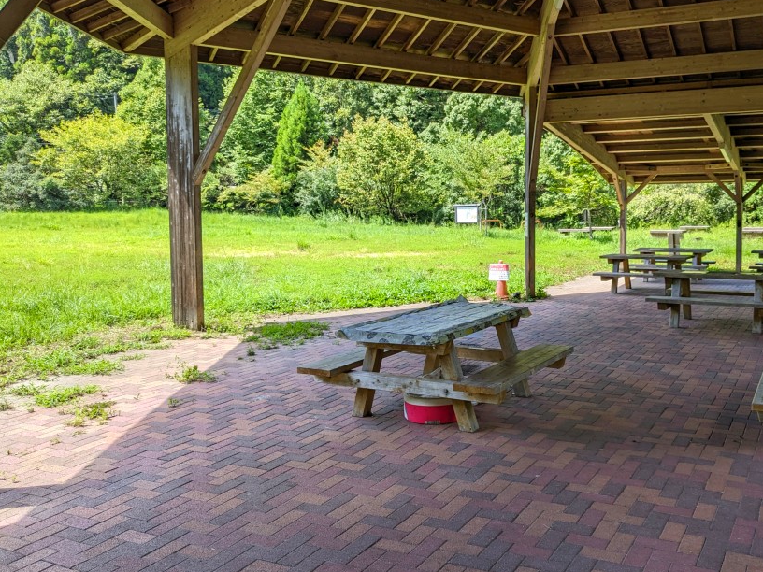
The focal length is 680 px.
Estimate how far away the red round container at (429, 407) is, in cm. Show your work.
Opposite edges: (403, 408), (455, 414)
Real span ≈ 38.3 cm
Span in the image = sqrt((455 - 403)^2 + (414 - 408)^2) = 52 px
Depth = focal length * real span / span in the image = 680 * 38.3 / 52 = 500.8 cm
